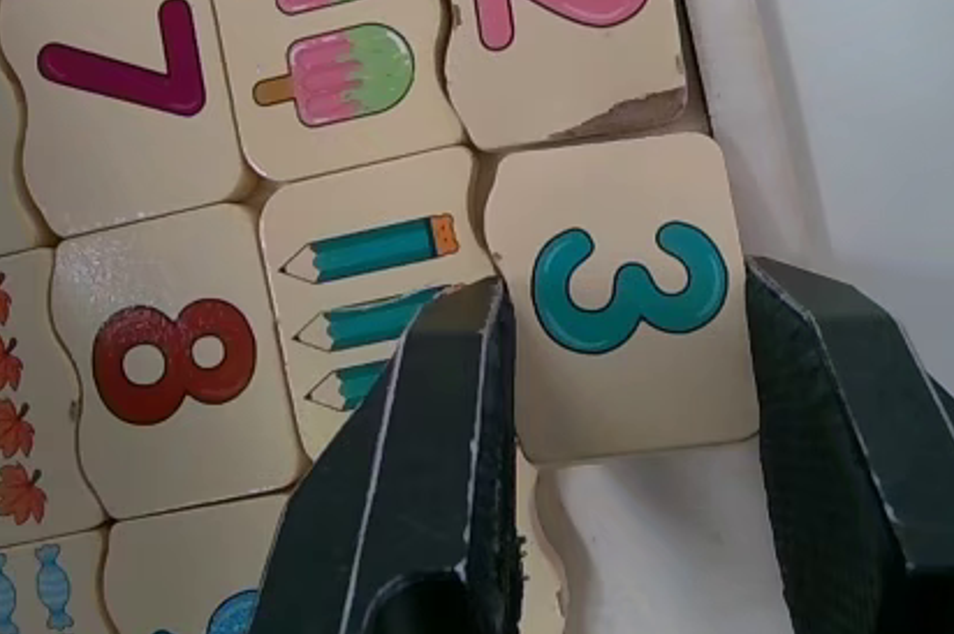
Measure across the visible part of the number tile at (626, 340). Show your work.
Physical size ≈ 3.4 cm
Opposite edges: (601, 145), (641, 450)
Size in the image = √((641 - 601)² + (450 - 145)²) = 308 px
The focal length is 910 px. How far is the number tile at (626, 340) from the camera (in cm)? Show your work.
Distance = focal length · physical size / size in the image = 910 · 3.4 / 308 = 10.0 cm
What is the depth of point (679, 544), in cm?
10.9
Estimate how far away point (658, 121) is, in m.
0.108
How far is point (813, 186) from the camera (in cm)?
11.0
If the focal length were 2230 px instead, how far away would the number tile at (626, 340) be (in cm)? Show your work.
Distance = focal length · physical size / size in the image = 2230 · 3.4 / 308 = 24.6 cm
